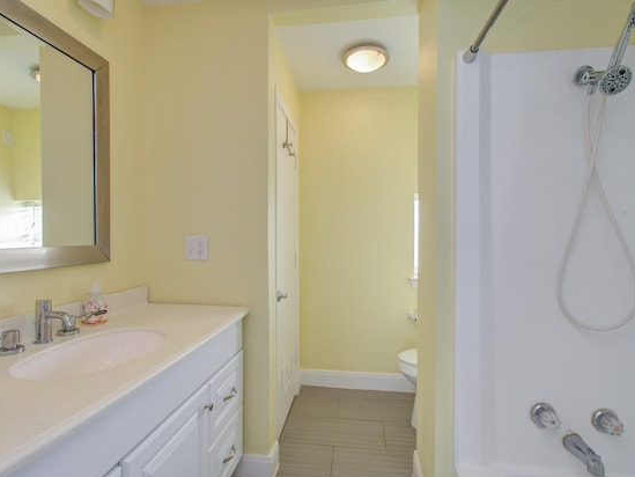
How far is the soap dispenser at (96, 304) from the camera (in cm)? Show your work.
Edge pixels: (96, 283), (93, 324)
True size ≈ 16.5 cm
Size in pixels = √((96 - 93)² + (324 - 283)²) = 41 px
Focal length ≈ 360 px
Depth = focal length · true size / size in pixels = 360 · 16.5 / 41 = 144.9 cm
